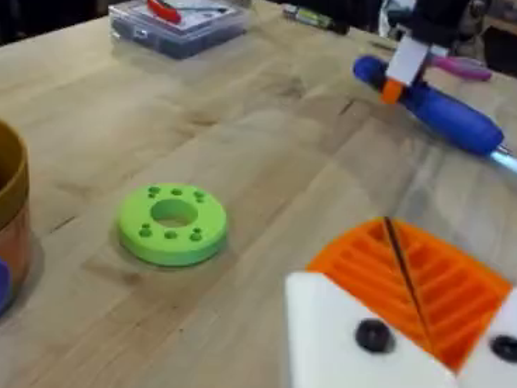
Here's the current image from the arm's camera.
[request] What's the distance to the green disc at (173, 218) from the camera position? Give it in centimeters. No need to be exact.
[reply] 43 cm
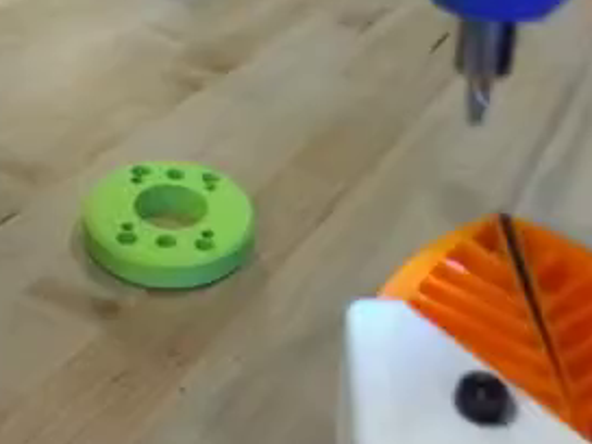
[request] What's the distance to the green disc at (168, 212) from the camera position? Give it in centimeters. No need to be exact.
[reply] 43 cm
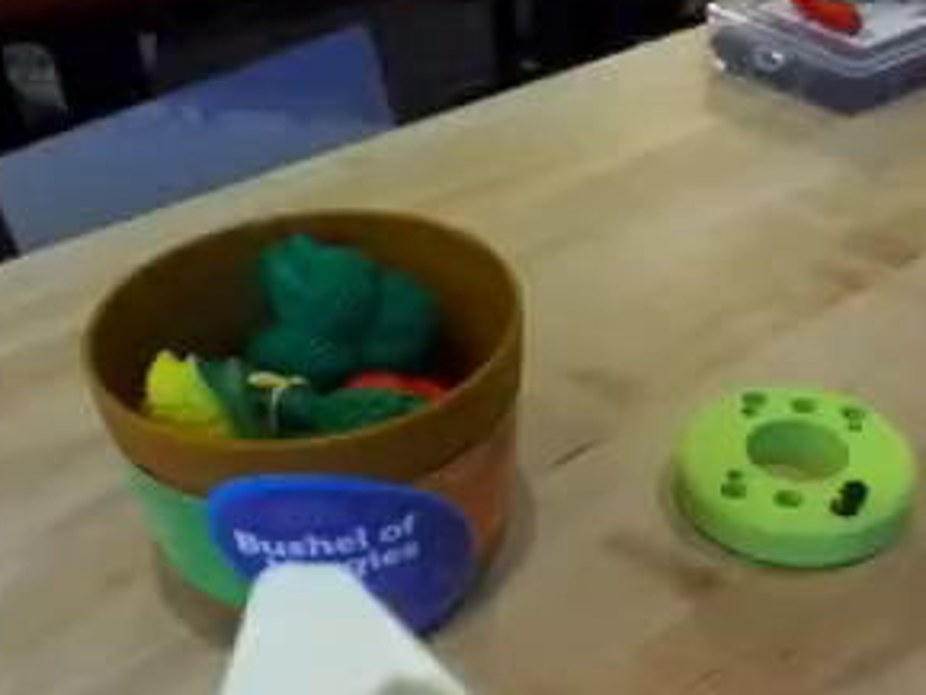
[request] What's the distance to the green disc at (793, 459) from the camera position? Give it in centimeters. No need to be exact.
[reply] 45 cm
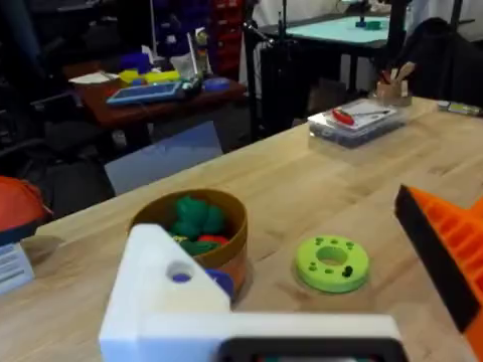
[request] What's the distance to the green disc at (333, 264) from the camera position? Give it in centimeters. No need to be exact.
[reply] 47 cm
